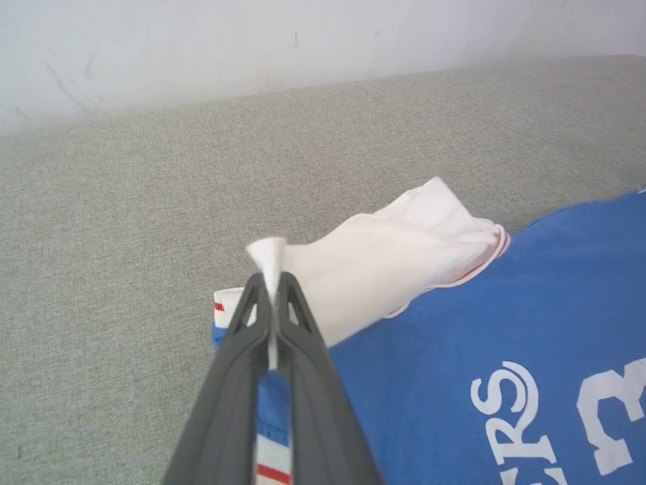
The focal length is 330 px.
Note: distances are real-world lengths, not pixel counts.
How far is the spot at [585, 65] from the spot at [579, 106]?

11.3 centimeters

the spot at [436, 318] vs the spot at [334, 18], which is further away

the spot at [334, 18]

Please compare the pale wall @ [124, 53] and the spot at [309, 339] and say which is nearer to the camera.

the spot at [309, 339]

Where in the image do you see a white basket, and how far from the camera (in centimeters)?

There isn't a white basket in this view.

